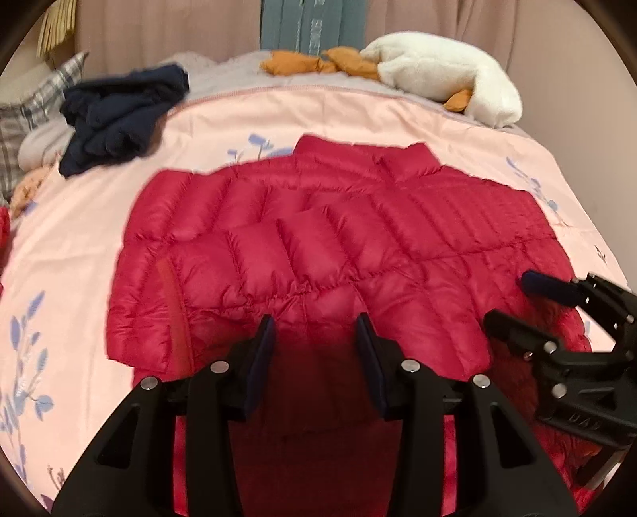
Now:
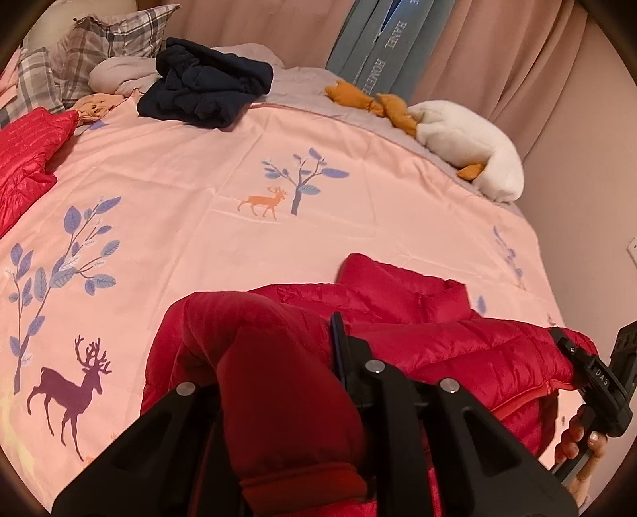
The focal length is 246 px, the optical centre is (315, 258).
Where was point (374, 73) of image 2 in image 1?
[314, 36]
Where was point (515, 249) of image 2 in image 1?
[538, 177]
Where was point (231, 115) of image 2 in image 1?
[143, 137]
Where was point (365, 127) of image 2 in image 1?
[311, 85]
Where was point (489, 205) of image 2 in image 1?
[494, 133]
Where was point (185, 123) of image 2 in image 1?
[105, 167]
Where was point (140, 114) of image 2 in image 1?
[66, 177]
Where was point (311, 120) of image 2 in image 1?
[241, 102]
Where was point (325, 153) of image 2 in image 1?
[271, 133]
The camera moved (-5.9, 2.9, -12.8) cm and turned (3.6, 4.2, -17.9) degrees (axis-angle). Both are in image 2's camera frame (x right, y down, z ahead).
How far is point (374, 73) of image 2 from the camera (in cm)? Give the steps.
Match in image 1: (314, 36)
Lens distortion: too large to triangulate
Depth by eye: about 93.6 cm
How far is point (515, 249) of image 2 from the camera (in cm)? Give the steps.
Match in image 1: (538, 177)
Lens distortion: too large to triangulate
Depth by eye: about 58.8 cm
